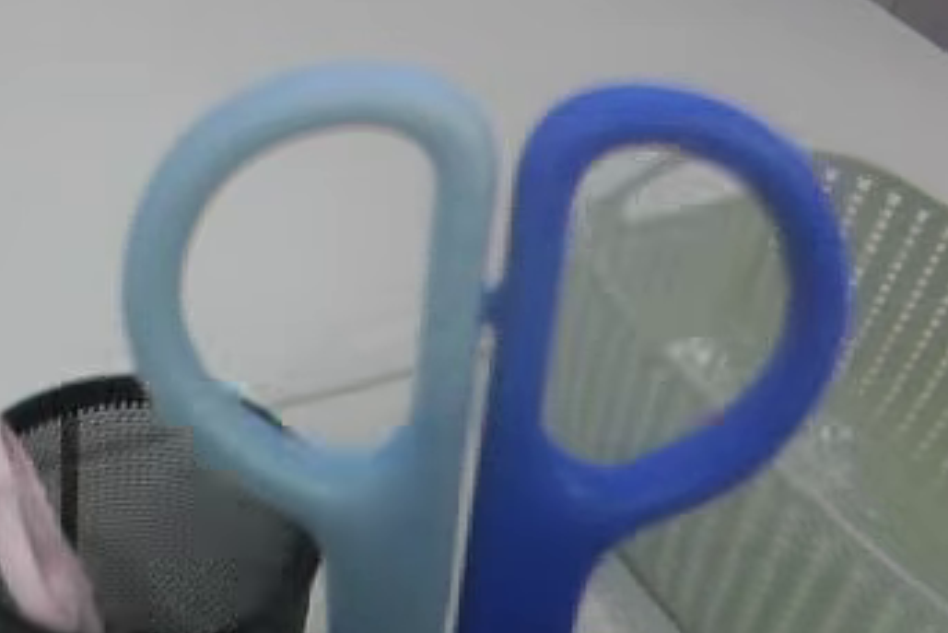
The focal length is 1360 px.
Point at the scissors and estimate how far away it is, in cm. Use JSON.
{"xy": [380, 507], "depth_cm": 10.6}
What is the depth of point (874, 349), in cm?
51.7
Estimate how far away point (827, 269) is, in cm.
10.3
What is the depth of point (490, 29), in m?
0.740
